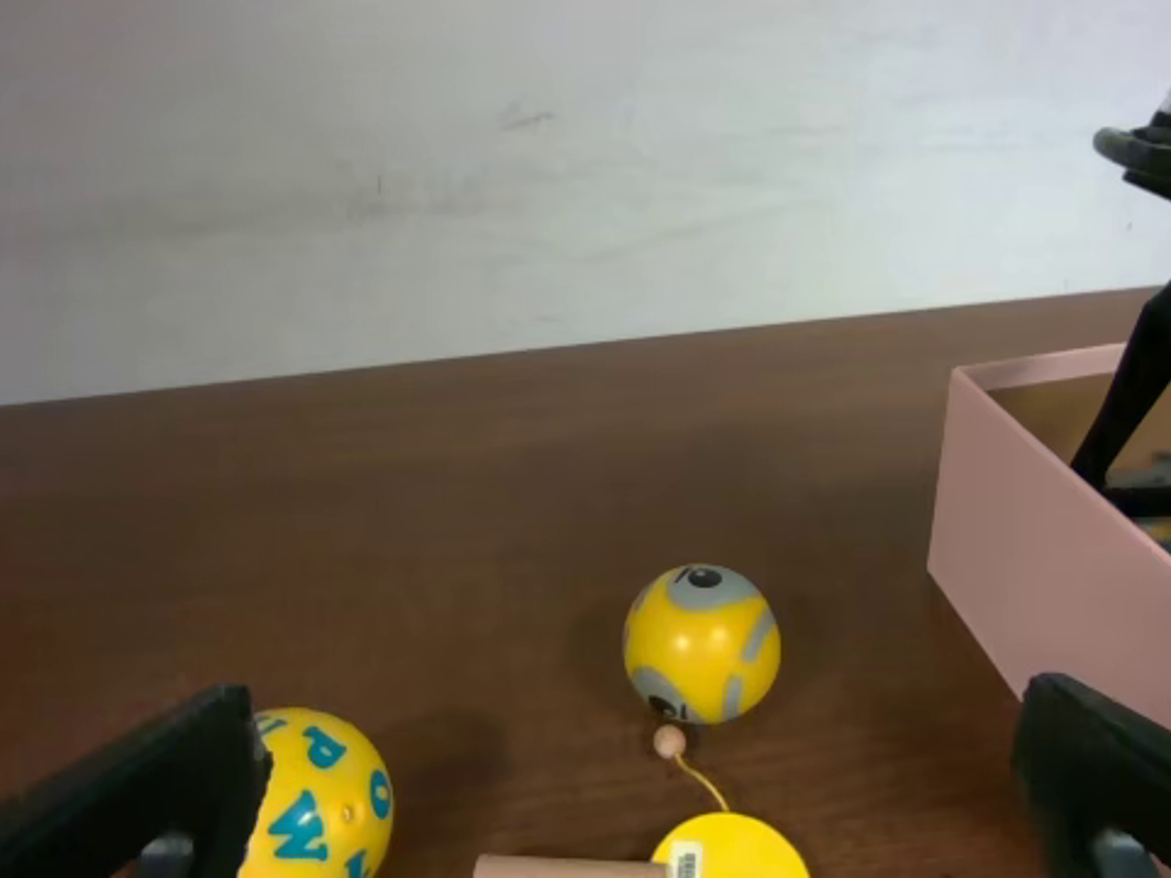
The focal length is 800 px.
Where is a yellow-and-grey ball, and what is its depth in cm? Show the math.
Pixel: (701, 632)
Edges: (702, 567), (702, 723)
Apparent size = 723 - 567 = 156 px
Real size ≈ 5.3 cm
Depth = focal length · real size / apparent size = 800 · 5.3 / 156 = 27.2 cm
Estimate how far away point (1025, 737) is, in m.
0.10
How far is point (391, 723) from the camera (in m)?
0.31
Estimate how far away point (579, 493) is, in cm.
44.3
